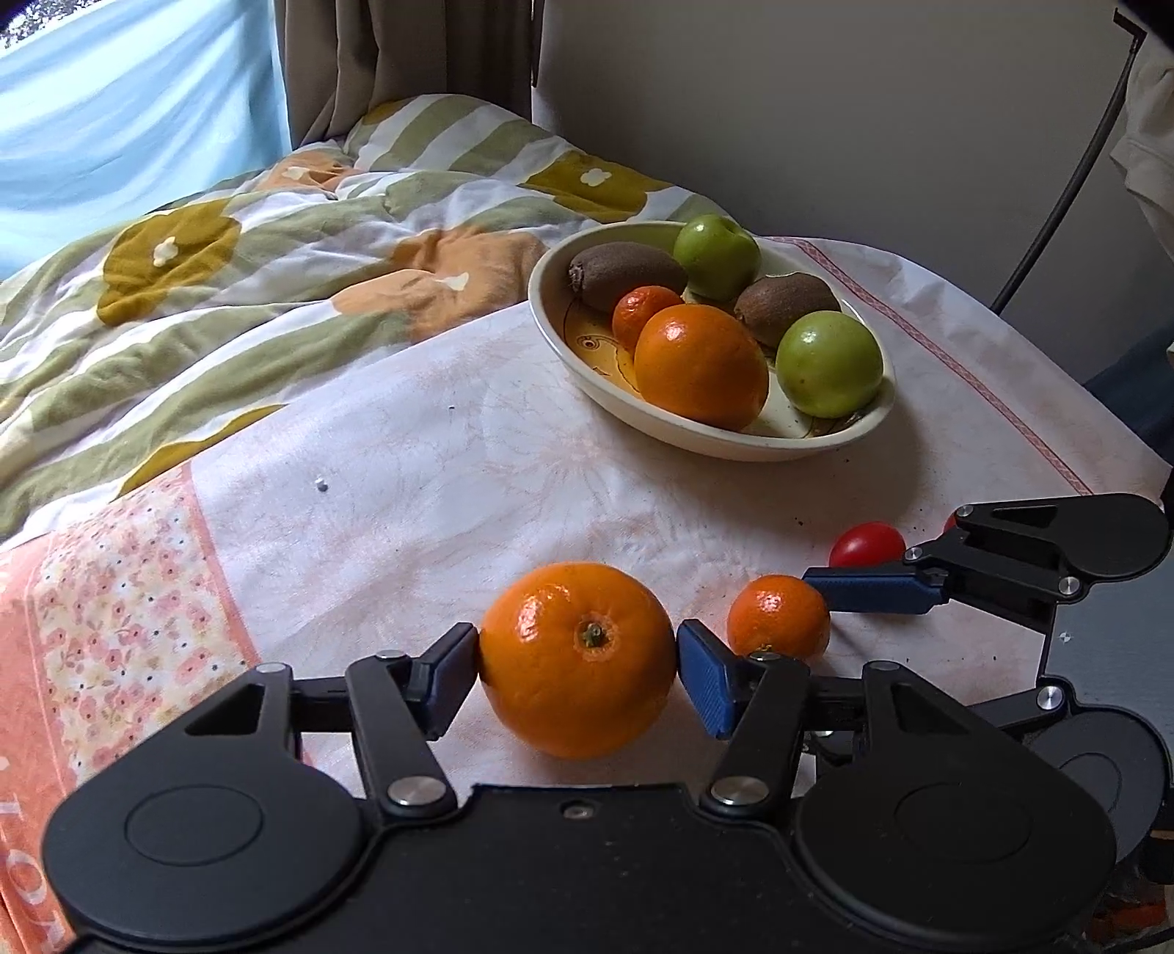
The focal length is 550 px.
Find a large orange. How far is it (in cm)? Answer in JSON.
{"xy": [578, 657], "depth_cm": 13.6}
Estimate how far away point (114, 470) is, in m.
0.428
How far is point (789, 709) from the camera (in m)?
0.083
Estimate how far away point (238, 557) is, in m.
0.194
